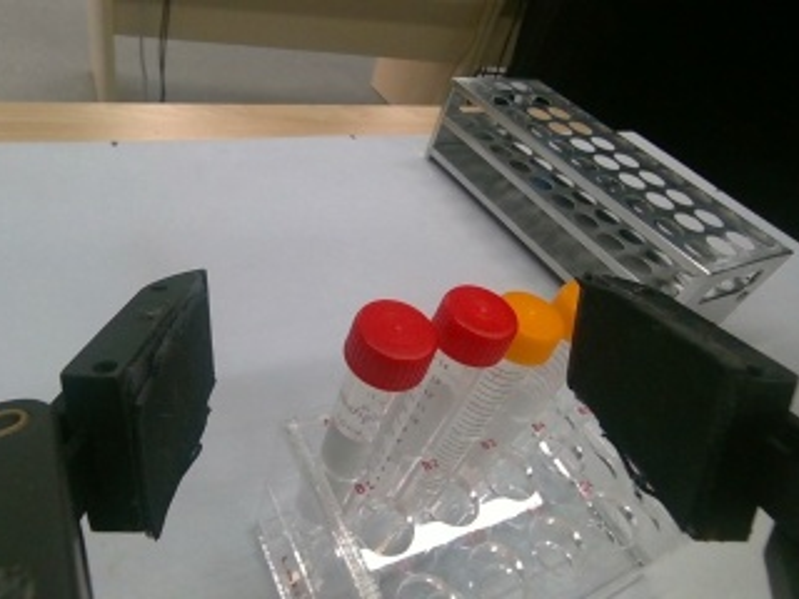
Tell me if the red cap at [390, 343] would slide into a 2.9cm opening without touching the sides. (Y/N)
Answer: Y
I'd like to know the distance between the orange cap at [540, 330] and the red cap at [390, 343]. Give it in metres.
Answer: It comes to 0.051m.
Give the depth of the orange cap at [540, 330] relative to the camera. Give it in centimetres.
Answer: Maybe 15.0cm.
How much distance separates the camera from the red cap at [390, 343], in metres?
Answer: 0.125m, roughly.
